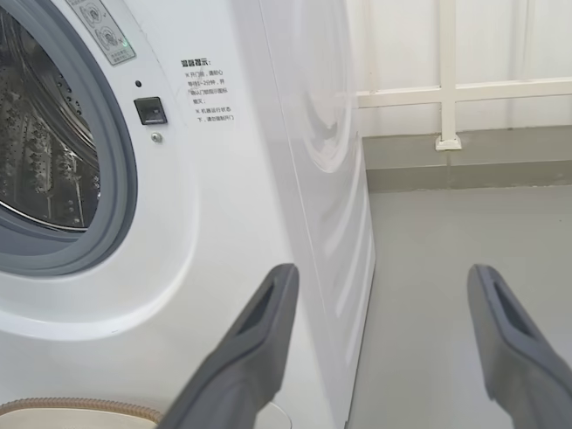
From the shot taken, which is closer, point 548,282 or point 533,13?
point 548,282

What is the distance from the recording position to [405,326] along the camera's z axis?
690mm

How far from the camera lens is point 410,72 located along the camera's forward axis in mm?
1034

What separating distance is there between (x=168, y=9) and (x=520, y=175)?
3.005 feet

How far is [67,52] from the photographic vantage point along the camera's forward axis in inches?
14.33

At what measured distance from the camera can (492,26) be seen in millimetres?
943

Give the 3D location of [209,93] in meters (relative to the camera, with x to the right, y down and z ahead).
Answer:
(-0.055, -0.088, 0.326)

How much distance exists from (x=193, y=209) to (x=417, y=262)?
549 millimetres

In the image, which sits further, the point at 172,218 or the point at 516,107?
the point at 516,107

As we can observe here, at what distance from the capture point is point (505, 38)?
3.108ft

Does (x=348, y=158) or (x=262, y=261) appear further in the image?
(x=348, y=158)

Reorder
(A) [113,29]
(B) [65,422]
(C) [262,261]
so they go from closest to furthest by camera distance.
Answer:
(A) [113,29] → (C) [262,261] → (B) [65,422]

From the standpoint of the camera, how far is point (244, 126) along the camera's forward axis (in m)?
0.33

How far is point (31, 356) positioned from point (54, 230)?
16.3 centimetres

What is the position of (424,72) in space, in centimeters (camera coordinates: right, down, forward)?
(34.3, -35.6, 102.2)

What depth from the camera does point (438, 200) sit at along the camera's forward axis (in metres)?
0.99

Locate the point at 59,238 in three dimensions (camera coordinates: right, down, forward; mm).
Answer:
(-241, 26, 514)

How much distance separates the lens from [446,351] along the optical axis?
627 millimetres

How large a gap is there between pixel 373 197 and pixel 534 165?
0.40 metres

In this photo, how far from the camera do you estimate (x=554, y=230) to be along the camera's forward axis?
0.80m

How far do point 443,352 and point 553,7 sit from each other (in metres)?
0.83

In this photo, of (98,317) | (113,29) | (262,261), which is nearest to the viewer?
(113,29)

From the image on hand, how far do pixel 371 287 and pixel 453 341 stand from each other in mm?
193
